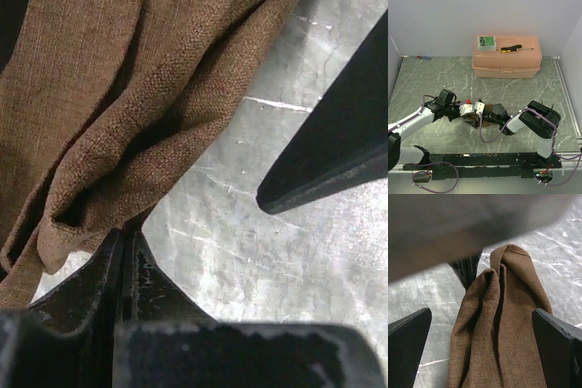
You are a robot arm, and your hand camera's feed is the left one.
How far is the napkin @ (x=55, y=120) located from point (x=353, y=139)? ~13.7 cm
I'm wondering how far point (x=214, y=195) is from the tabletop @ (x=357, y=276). ~7.4 cm
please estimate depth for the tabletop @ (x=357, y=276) ~20.0 cm
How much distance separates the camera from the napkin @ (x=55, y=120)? ~19.1 cm
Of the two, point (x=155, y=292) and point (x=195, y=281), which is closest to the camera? point (x=155, y=292)
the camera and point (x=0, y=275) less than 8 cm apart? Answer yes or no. no
